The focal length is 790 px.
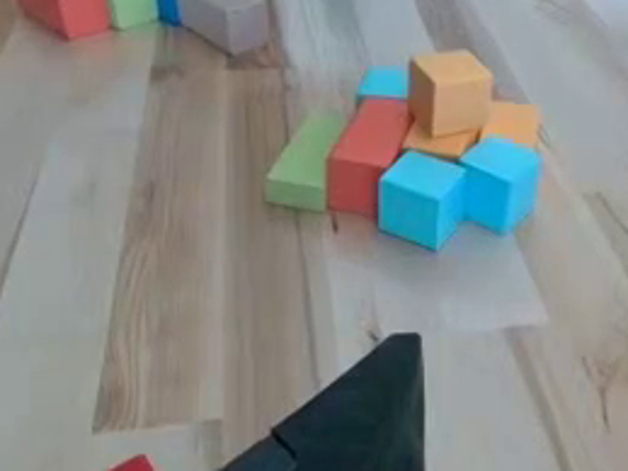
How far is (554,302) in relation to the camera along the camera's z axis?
325 mm

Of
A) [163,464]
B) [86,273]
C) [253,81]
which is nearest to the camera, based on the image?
[163,464]

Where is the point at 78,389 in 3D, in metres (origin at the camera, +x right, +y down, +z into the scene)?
(-0.083, 0.056, 0.305)

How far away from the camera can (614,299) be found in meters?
0.323

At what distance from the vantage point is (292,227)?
373 millimetres

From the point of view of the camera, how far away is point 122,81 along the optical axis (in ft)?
1.590

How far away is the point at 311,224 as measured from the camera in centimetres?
37.4

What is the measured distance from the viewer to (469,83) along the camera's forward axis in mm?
358

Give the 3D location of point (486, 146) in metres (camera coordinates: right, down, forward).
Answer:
(0.081, -0.041, 0.360)

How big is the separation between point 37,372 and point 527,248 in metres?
0.206

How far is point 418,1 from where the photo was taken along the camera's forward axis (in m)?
0.571

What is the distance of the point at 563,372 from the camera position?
29.4cm

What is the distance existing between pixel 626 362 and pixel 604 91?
0.226 metres

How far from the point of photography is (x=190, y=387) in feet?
0.992

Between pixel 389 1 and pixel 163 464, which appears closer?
pixel 163 464

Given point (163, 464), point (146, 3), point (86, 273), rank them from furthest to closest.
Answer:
point (146, 3), point (86, 273), point (163, 464)

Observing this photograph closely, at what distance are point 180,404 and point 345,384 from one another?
0.216 m

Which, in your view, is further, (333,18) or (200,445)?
(333,18)

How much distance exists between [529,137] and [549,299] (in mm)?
99

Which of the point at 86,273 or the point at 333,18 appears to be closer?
the point at 86,273

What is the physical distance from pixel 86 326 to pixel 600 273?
0.215 metres

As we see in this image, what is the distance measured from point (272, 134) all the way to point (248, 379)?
0.172m

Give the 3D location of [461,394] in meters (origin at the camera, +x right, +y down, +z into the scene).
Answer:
(0.056, 0.059, 0.290)
